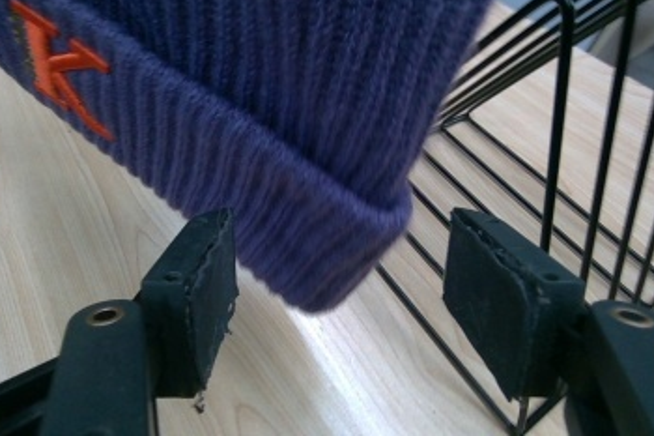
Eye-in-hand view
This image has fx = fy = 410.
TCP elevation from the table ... 13.3 centimetres
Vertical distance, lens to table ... 22.7 centimetres
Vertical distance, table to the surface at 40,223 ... 0.0 centimetres
